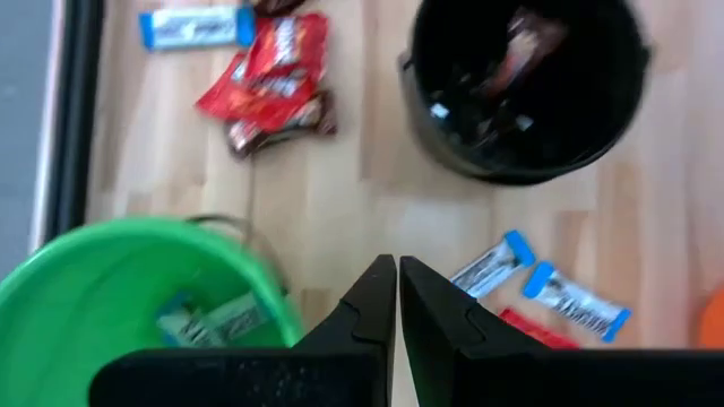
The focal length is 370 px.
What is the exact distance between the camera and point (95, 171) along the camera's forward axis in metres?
0.310

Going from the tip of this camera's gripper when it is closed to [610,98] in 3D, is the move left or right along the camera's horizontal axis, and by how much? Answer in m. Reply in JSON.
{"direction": "right", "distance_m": 0.152}

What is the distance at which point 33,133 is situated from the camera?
302 millimetres

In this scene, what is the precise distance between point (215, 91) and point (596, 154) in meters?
0.290

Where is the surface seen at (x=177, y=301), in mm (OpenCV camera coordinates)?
(-150, 75, 289)

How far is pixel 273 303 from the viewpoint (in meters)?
0.174

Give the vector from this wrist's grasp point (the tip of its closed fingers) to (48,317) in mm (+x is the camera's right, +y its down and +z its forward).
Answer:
(-187, 42, 92)

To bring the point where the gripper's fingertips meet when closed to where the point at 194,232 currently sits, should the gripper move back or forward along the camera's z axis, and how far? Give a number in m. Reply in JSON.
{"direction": "forward", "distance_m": 0.072}

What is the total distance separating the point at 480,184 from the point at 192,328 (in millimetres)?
266

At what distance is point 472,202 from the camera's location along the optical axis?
327 millimetres

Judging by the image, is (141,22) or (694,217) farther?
(694,217)

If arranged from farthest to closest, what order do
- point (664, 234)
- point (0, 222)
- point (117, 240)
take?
point (664, 234) → point (0, 222) → point (117, 240)

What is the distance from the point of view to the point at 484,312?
0.232ft

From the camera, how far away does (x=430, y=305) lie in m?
0.073

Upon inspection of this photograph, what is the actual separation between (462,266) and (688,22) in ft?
1.058

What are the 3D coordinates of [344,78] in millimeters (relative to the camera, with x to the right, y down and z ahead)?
(-19, -115, 327)

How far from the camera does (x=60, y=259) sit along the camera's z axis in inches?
7.14

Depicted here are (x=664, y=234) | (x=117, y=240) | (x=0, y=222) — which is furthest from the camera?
(x=664, y=234)

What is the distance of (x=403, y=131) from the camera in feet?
1.074

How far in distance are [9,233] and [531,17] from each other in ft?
1.449

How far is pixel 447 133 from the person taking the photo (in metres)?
0.212

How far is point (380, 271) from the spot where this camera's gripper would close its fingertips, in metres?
0.019

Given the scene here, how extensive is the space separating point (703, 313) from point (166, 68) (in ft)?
1.713

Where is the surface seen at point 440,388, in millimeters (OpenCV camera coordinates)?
(14, 34, 68)

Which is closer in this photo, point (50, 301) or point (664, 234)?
point (50, 301)

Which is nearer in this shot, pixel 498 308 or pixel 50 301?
pixel 50 301

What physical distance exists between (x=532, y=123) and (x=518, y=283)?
0.466ft
